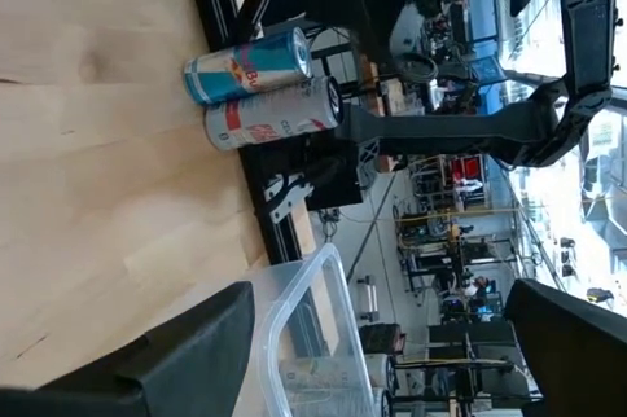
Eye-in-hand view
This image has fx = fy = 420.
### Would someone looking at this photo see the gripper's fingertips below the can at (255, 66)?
Yes.

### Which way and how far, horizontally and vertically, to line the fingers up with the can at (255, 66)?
The offset is 9.5 cm to the left and 6.2 cm up.

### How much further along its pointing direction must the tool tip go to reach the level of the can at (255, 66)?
36.9 cm forward.

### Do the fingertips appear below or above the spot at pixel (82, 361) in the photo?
In the photo, the fingertips are above the spot at pixel (82, 361).

